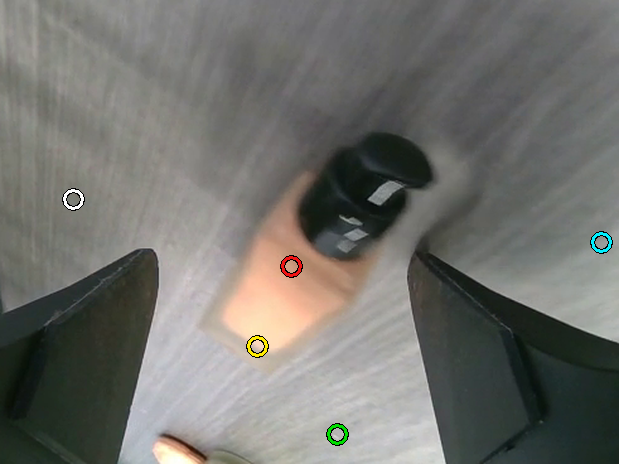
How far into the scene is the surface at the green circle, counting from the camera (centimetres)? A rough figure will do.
25 centimetres.

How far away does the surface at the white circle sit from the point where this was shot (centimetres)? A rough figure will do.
22 centimetres.

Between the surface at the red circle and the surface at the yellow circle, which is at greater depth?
The surface at the yellow circle.

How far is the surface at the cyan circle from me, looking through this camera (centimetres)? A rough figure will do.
12 centimetres.

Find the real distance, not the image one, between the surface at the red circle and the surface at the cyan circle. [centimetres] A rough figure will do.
8 centimetres.

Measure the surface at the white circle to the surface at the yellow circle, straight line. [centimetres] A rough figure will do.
12 centimetres.

